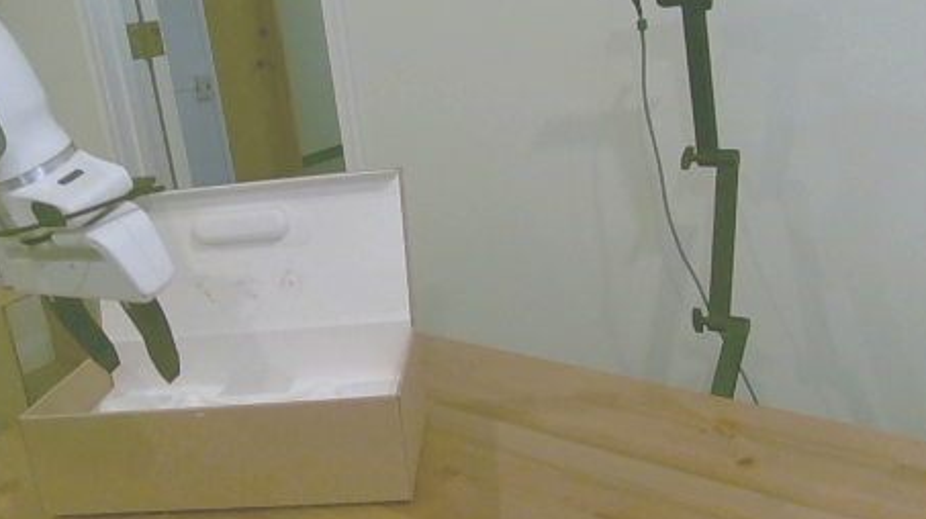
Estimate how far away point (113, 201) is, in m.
0.626
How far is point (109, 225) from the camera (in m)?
0.617
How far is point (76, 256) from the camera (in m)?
0.658
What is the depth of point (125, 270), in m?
0.623
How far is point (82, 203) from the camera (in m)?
0.605
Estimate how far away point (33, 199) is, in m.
0.613
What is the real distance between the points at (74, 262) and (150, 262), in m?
0.076
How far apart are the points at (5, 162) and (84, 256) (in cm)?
9.5
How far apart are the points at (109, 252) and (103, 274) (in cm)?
4.2
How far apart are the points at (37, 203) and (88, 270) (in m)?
0.075
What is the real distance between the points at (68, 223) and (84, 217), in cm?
1.3
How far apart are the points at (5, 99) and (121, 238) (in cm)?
13.3
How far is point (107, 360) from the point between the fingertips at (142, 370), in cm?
4.2
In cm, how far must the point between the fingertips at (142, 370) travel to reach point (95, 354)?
4.8
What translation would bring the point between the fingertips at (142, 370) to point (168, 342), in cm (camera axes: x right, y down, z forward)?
3.6, -3.3, -3.9
